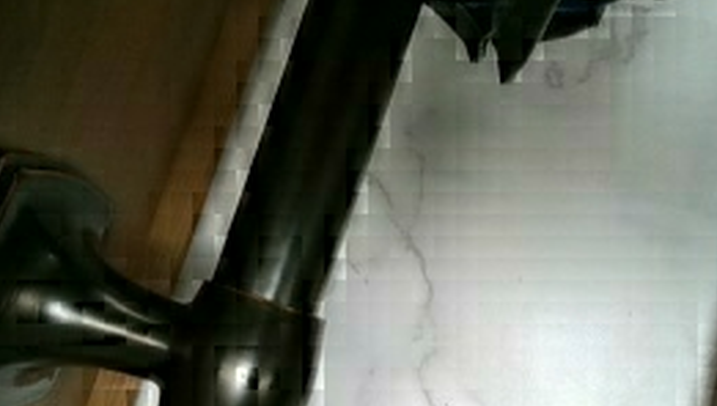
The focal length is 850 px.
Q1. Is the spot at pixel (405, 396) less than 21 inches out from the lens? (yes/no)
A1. yes

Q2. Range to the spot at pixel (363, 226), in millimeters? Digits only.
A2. 230

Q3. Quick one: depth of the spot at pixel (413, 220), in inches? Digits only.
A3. 9.0

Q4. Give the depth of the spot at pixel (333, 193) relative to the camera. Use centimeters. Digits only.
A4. 14.7

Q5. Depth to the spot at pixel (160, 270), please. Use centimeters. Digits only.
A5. 21.8

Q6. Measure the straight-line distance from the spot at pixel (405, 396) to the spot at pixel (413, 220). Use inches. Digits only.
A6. 1.8

